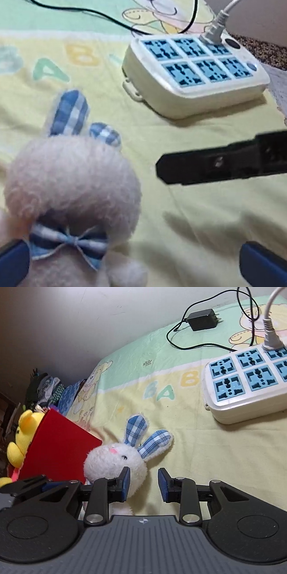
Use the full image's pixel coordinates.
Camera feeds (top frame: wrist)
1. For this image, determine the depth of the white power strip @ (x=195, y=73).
0.316 meters
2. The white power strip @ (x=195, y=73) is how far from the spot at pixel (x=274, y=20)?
0.615 meters
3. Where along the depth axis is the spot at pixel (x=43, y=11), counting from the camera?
0.363 meters
